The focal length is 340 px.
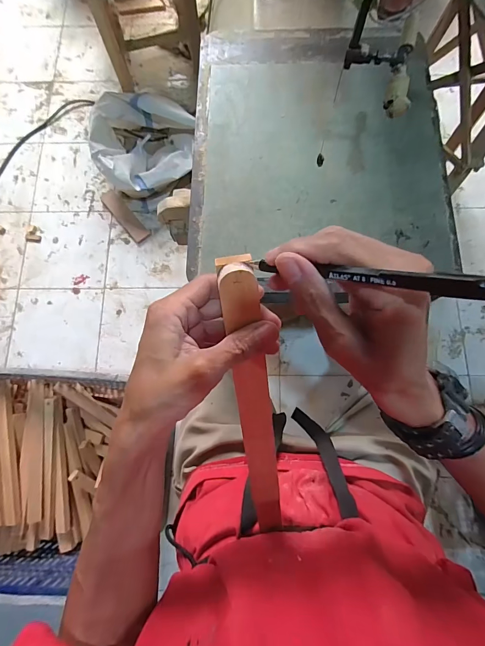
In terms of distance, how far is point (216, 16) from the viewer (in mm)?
811

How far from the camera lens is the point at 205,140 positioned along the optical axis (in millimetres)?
512

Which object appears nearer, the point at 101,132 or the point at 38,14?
the point at 101,132

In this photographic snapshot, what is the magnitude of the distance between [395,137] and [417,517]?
1.784 feet

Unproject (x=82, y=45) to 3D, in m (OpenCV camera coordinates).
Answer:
(-0.679, -1.175, 1.440)

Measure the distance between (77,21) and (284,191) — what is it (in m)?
1.760

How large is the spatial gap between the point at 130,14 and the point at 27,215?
3.237 ft

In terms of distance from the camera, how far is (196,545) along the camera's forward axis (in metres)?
0.403

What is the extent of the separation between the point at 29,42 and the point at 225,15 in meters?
1.195

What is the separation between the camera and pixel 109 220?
4.058ft

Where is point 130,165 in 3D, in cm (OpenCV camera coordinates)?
(-37.1, -51.9, 112.0)

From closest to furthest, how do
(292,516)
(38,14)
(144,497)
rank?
(144,497), (292,516), (38,14)

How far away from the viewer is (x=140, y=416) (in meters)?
0.213

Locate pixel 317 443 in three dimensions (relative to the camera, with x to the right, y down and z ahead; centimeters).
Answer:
(11.2, 18.0, 50.8)

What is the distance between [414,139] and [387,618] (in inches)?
22.14

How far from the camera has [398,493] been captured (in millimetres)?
469

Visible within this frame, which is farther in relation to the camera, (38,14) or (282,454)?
(38,14)

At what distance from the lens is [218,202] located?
0.486 metres

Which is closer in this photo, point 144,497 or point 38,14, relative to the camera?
point 144,497

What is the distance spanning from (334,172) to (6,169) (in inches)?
54.59

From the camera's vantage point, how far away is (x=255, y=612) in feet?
0.746

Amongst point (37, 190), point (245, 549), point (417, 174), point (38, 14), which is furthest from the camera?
point (38, 14)

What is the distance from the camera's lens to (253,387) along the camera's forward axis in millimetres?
255
